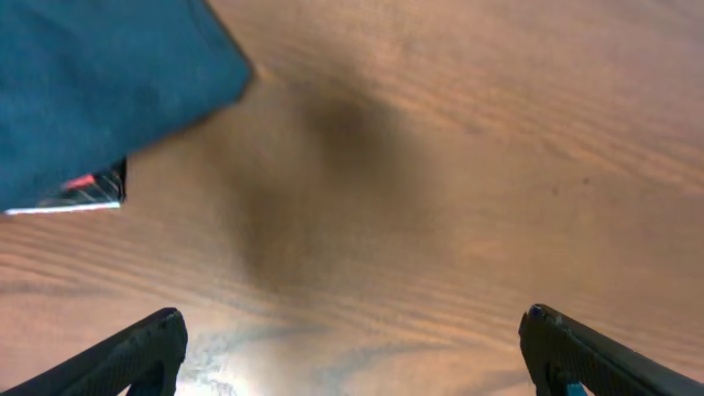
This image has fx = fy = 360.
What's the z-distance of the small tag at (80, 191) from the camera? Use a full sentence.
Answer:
The picture puts the small tag at (80, 191) at a depth of 9.2 inches.
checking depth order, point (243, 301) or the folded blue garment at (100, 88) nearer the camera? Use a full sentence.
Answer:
In this photo, of point (243, 301) and the folded blue garment at (100, 88), the one closer to the camera is the folded blue garment at (100, 88).
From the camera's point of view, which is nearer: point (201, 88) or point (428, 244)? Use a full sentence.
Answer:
For point (201, 88) versus point (428, 244), closer to the camera is point (201, 88).
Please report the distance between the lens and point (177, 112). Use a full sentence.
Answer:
Seen from the camera, point (177, 112) lies at a depth of 8.7 inches.
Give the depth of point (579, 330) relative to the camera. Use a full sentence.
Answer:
Measured from the camera, point (579, 330) is 3.1 inches away.
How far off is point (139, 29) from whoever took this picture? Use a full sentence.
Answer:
Along the camera's viewing axis, point (139, 29) is 8.2 inches out.
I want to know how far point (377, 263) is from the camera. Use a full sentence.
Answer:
Measured from the camera, point (377, 263) is 10.9 inches away.
